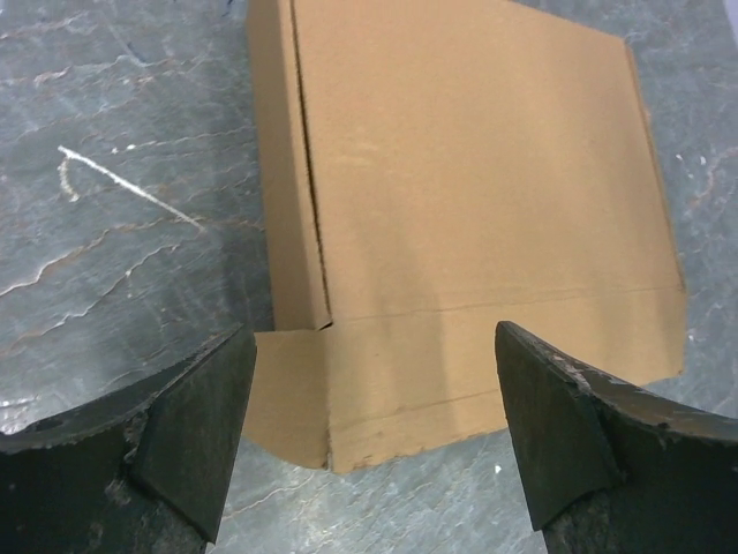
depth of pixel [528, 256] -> Around 231 mm.
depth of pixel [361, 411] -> Around 179 mm.
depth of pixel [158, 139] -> Around 215 mm.
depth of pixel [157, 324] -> Around 200 mm.
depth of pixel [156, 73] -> Around 221 mm.
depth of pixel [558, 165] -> Around 257 mm.
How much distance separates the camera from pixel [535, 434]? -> 110 mm from the camera.
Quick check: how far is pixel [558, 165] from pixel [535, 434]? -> About 191 mm.
